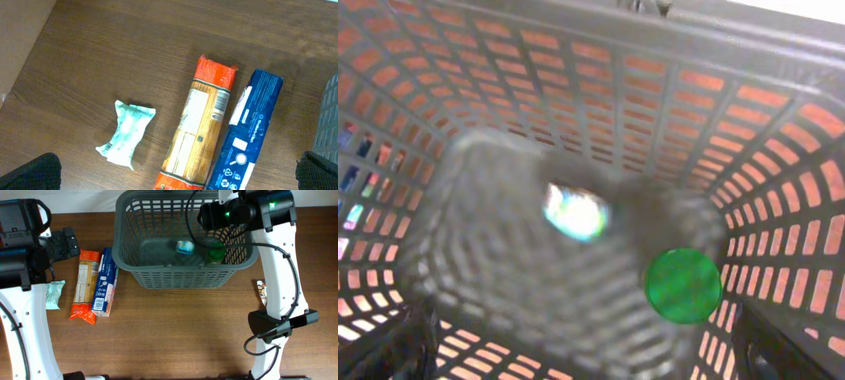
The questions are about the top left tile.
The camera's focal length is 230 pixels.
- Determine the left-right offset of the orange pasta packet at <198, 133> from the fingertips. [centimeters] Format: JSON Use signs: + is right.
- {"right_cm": 1.9}
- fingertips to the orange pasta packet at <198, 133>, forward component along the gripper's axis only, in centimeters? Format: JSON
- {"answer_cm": 27.3}
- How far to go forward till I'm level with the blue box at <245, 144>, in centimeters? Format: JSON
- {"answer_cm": 22.6}
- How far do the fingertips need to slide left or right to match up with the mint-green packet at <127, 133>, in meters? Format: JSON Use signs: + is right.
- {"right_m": -0.116}
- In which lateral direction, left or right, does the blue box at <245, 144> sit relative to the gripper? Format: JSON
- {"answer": "right"}
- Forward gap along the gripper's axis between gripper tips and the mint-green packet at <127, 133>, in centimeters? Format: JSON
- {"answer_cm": 28.2}
